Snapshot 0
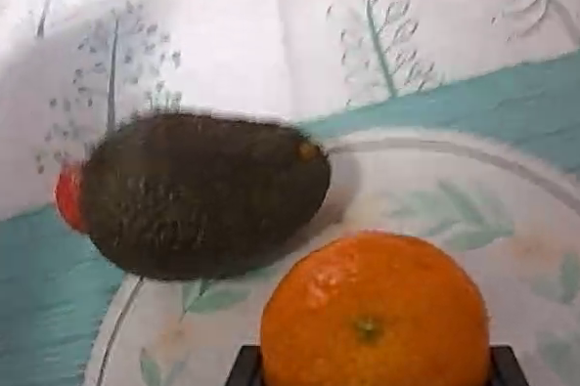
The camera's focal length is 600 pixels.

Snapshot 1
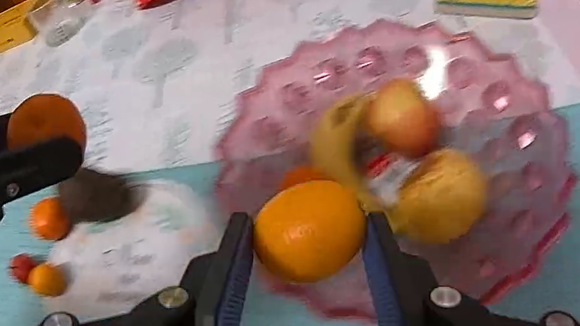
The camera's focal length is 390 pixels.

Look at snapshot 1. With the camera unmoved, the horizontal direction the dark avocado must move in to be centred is right.
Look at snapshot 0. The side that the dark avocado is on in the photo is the left.
